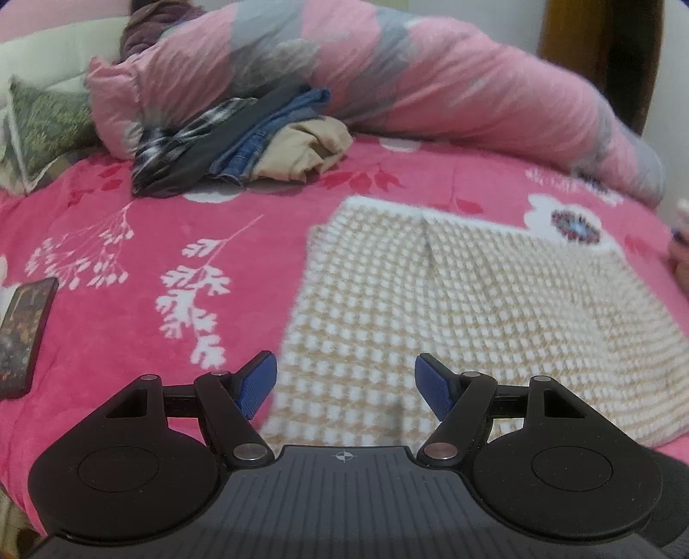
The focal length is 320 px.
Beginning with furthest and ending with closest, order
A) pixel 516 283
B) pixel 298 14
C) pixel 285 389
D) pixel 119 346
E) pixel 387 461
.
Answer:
pixel 298 14 > pixel 516 283 > pixel 119 346 > pixel 285 389 > pixel 387 461

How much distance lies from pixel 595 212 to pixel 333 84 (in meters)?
0.637

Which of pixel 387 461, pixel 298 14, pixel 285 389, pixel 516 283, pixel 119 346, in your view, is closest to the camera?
pixel 387 461

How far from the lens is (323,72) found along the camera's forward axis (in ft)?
1.691

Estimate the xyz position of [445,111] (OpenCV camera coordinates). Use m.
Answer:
(0.209, -0.363, 0.592)

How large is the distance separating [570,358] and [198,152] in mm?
520

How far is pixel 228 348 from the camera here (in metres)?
0.239

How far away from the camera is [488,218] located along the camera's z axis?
467 mm

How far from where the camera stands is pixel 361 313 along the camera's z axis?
229mm

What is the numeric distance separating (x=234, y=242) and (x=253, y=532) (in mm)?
344

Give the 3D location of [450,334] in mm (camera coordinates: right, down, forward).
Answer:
(79, 40, 234)

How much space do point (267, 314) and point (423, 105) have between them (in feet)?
1.824

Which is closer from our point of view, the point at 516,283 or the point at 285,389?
the point at 285,389

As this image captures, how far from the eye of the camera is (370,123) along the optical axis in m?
0.643

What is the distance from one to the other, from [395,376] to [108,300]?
282mm

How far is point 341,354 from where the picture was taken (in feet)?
0.661

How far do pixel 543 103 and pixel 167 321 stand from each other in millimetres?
812

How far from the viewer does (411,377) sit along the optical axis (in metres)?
0.196

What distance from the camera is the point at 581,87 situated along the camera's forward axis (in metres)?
0.556

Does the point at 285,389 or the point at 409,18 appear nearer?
the point at 285,389

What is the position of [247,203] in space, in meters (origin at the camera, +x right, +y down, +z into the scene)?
(-0.140, -0.111, 0.429)

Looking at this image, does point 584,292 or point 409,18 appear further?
point 409,18

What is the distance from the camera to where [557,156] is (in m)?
0.666
